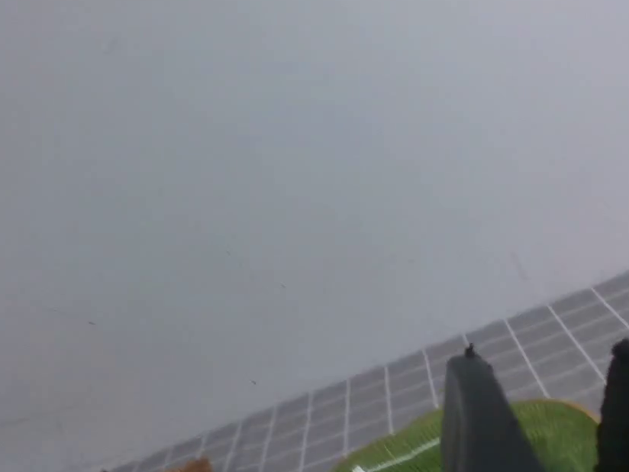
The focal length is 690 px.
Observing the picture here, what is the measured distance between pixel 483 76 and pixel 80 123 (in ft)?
1.345

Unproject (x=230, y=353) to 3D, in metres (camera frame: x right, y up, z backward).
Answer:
(-0.098, -0.136, -0.798)

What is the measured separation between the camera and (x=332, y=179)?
0.725 m

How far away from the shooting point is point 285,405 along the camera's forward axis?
816mm

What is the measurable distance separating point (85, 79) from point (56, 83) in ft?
0.102

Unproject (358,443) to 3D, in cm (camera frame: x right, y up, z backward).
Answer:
(4.2, -19.8, -66.5)

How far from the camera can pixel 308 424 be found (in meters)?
0.748

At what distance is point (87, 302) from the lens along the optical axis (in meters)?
0.779

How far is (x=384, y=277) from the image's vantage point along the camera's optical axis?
0.762 m

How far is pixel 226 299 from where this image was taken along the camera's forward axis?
77.4cm

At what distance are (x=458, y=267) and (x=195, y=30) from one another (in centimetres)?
36.9

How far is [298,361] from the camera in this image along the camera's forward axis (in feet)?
2.622

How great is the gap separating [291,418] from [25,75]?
465mm

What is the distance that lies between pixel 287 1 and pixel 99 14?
18.5 cm

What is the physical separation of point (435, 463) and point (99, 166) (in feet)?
1.459

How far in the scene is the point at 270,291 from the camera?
76.9 centimetres

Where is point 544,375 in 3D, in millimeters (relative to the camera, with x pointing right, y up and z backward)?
(208, -126, -642)

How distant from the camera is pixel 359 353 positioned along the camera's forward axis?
79.3 cm
